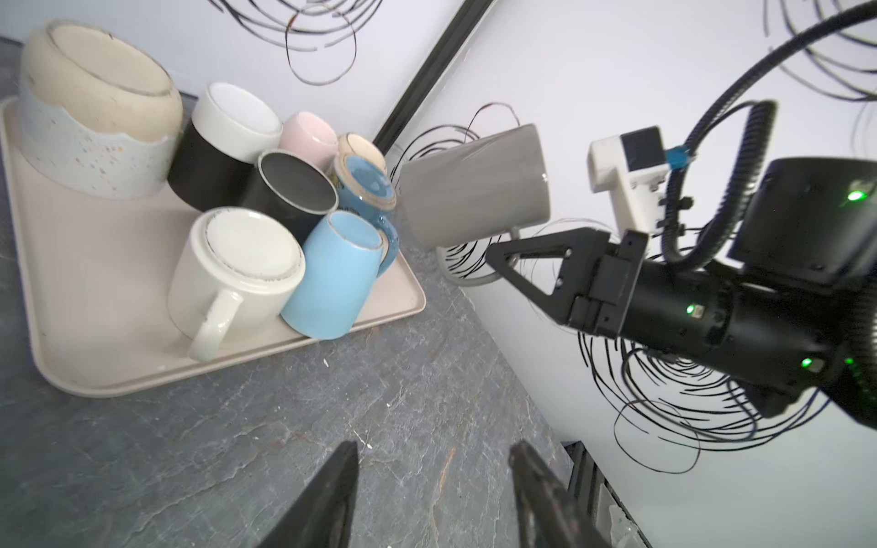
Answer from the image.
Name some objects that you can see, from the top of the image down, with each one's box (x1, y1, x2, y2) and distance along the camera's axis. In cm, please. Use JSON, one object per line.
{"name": "speckled ceramic bowl", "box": [18, 21, 183, 200], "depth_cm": 22.3}
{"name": "black and white mug", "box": [168, 82, 283, 211], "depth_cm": 28.2}
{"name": "beige tray", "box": [0, 97, 426, 397], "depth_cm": 23.3}
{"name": "pink cup", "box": [279, 111, 338, 173], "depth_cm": 35.3}
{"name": "black mug", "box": [237, 149, 338, 244], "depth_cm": 28.1}
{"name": "light blue mug", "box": [328, 153, 399, 276], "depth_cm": 33.7}
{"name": "white mug", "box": [168, 207, 305, 362], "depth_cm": 22.1}
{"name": "light blue mug", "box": [281, 211, 382, 340], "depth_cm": 27.5}

